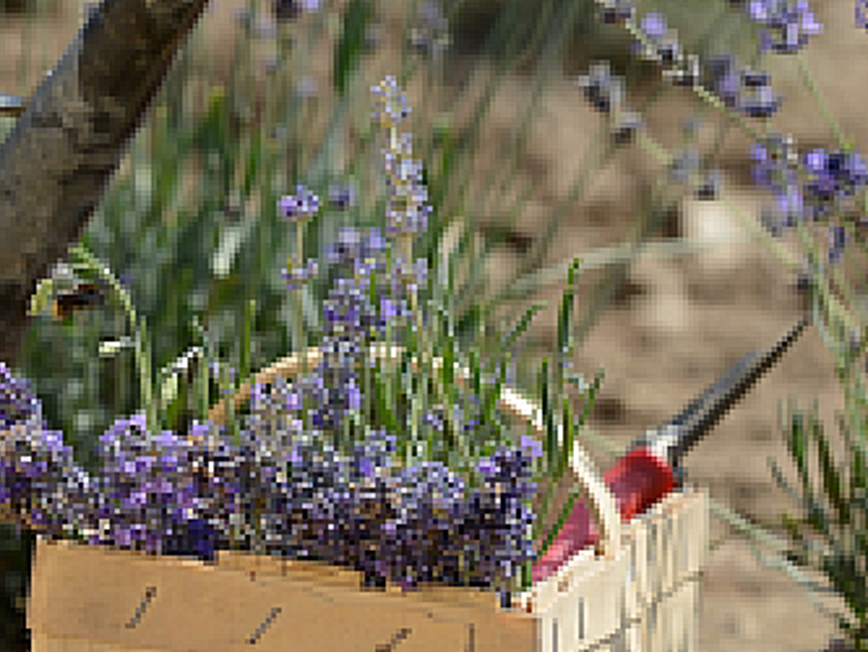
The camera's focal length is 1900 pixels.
required jaw opening for the red tool handle at 632,502:
2.0 cm
far object the lavender bunch at 254,494 vs the garden tool at 663,455:
the garden tool
the metal tool shaft depth from viewpoint:
81.7 cm
the red tool handle at 632,502 depth (from camera):
76.1 cm
